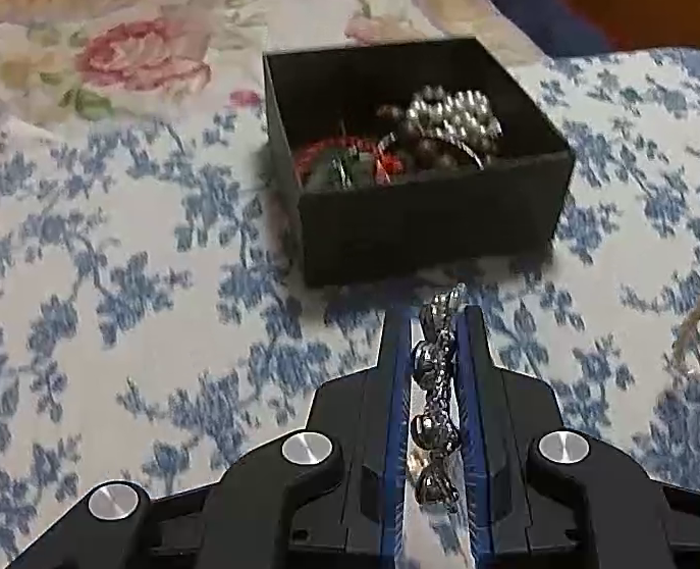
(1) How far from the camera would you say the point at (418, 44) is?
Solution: 13.5 inches
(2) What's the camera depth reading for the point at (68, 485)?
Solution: 8.6 inches
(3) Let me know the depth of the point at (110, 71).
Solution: 38.4 inches
